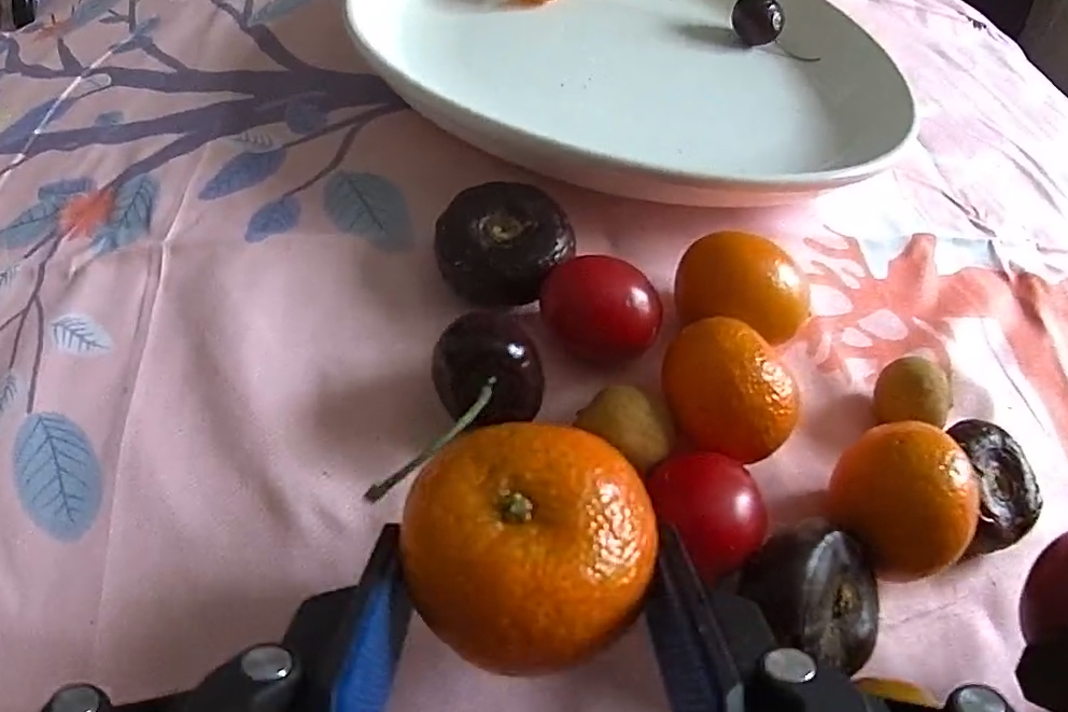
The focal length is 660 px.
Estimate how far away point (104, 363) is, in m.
0.17
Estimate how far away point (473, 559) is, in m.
0.10
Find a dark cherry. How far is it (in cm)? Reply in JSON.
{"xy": [487, 364], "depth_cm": 15.4}
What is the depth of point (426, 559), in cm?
10.1
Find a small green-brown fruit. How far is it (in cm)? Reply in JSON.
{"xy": [627, 426], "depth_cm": 14.9}
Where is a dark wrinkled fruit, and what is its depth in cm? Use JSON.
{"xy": [505, 241], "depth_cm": 18.2}
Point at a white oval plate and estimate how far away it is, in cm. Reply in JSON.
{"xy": [633, 116], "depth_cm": 24.5}
